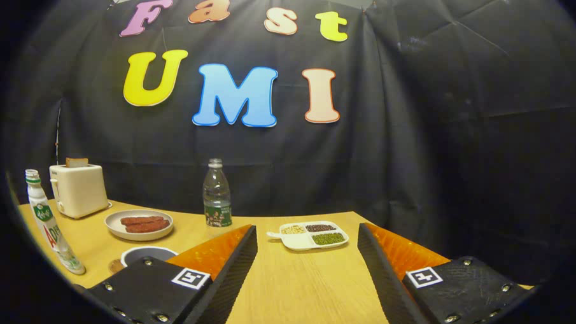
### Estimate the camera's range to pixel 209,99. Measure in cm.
75.9 centimetres.

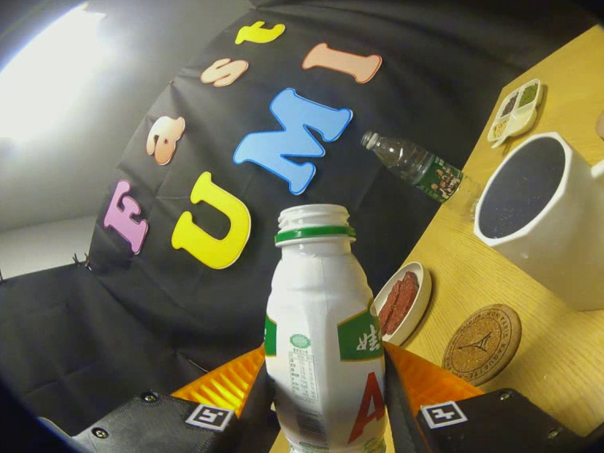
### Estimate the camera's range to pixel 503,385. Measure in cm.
11.0 centimetres.

